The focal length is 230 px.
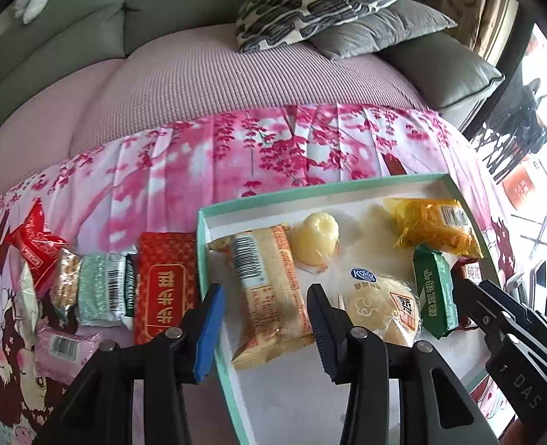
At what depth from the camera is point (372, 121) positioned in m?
0.291

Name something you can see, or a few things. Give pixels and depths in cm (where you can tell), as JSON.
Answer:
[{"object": "red square packet", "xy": [164, 292], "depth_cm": 15.7}, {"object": "pink packet", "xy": [64, 348]}, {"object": "pale jelly", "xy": [313, 236], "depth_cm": 16.2}, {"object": "beige barcoded packet", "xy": [261, 258], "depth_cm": 14.7}, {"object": "clear-wrapped bun", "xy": [380, 310]}, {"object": "mint-rimmed white tray", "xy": [205, 258], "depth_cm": 16.8}]

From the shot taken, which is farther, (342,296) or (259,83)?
(259,83)

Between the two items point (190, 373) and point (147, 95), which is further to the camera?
point (147, 95)

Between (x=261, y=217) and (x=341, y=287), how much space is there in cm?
9.5

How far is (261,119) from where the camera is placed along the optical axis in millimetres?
275

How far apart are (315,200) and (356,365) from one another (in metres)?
0.154

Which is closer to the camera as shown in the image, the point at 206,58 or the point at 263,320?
the point at 263,320

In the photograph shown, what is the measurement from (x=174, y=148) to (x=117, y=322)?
0.196 metres

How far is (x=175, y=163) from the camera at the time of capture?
0.749 feet

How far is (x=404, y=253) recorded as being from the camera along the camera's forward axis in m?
0.196

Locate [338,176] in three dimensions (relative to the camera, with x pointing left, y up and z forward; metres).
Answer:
(-0.070, 0.049, 0.234)

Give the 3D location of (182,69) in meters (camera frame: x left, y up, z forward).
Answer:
(0.161, 0.279, 0.323)

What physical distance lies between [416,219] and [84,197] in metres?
0.349

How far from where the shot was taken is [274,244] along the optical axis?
0.509 feet

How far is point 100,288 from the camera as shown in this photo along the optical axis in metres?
0.139

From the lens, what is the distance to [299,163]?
237mm

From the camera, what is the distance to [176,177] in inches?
8.63
